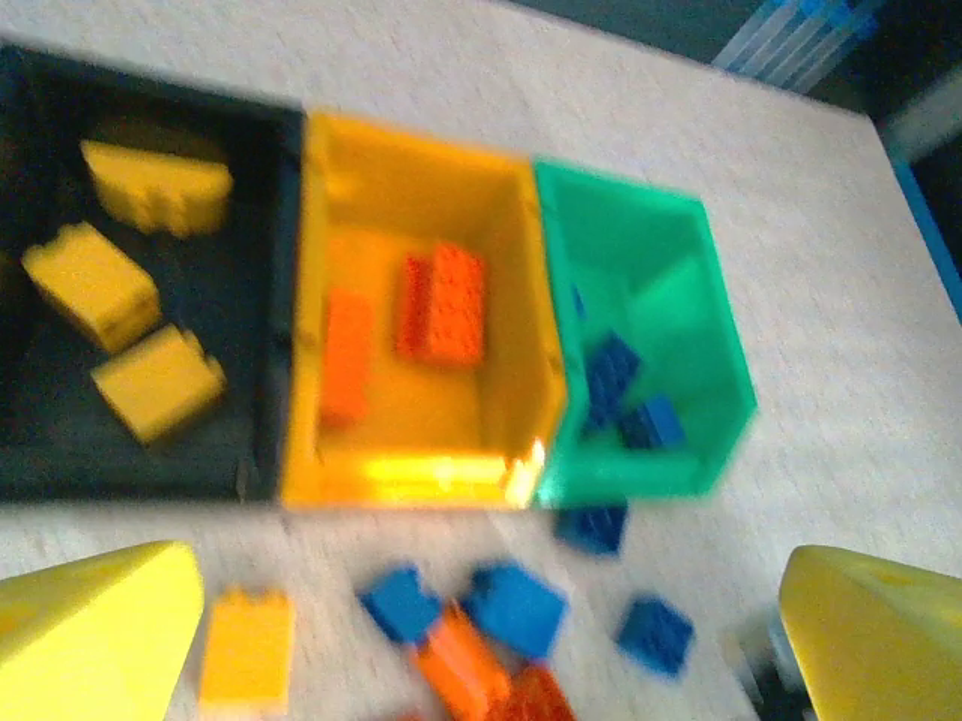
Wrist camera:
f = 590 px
Answer left or right: which side of the hand is the yellow bin at pixel [406, 478] on in the photo? left
Compare the black bin at pixel [122, 469] and the green bin at pixel [632, 473]: which one is farther from the gripper's fingertips? the green bin
